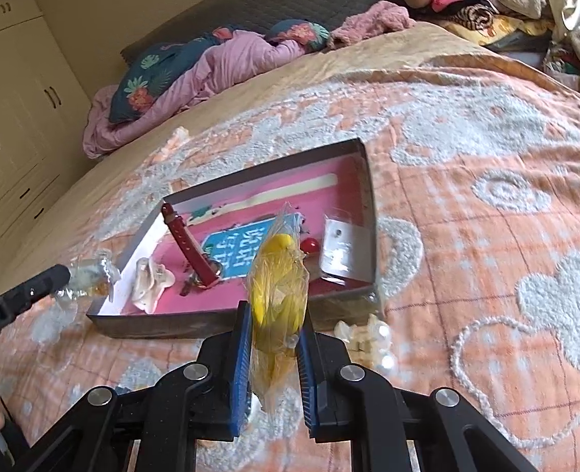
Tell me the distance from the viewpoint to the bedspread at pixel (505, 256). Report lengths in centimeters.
19.4 cm or so.

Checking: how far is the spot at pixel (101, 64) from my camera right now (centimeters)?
211.1 cm from the camera.

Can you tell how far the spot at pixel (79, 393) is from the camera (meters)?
0.252 m or so.

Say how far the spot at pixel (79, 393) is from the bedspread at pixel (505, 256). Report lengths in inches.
Approximately 16.6 in.

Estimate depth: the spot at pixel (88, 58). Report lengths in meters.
Looks like 2.068 m.

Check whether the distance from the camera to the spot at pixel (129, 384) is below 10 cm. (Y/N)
N

